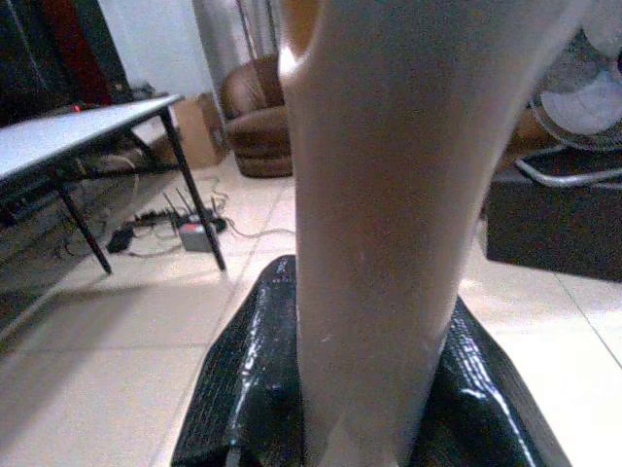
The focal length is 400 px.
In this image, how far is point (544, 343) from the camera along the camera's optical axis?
0.920m

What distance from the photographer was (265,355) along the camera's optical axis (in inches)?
2.31

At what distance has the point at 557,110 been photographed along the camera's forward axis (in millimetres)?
939

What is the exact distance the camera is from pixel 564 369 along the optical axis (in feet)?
2.833

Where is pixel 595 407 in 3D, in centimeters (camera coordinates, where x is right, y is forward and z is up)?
(57.3, 79.2, -35.2)

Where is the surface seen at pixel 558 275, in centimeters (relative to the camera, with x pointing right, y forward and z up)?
(68.4, 108.7, -11.8)

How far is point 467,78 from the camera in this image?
0.046 metres

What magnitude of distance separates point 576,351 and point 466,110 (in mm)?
1063

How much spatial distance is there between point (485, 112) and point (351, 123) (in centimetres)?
1.8

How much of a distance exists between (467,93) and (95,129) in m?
1.087

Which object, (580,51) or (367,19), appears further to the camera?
(580,51)

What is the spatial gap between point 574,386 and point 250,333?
1.004m

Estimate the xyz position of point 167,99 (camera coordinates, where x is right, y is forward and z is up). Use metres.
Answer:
(-0.440, 1.193, 0.405)

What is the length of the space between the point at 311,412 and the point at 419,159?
1.64 inches

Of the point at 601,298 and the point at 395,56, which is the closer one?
the point at 395,56

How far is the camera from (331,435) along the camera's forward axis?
62 millimetres

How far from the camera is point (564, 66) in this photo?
911mm

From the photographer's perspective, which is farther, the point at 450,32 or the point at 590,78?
the point at 590,78

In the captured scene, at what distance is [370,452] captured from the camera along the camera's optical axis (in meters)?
0.061

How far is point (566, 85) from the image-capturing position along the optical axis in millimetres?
922
